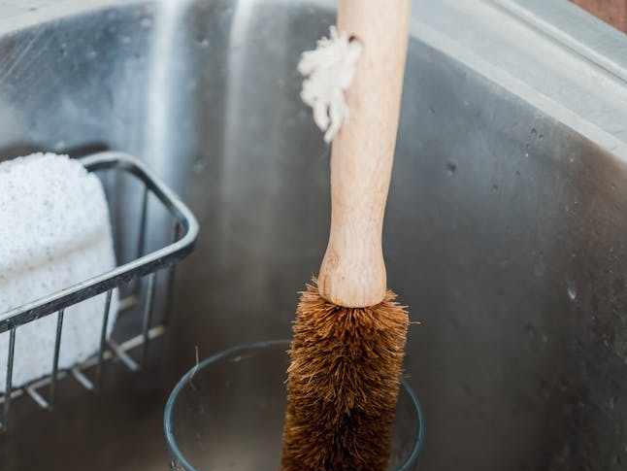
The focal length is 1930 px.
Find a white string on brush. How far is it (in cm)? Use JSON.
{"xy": [329, 80], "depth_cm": 55.0}
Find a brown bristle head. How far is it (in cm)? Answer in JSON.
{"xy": [340, 398], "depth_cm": 62.6}
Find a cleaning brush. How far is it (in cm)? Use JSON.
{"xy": [334, 403], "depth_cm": 62.9}
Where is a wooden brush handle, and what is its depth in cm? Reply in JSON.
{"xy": [367, 130], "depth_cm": 56.7}
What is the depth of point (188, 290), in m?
0.760
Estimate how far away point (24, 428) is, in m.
0.736
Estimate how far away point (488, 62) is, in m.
0.669
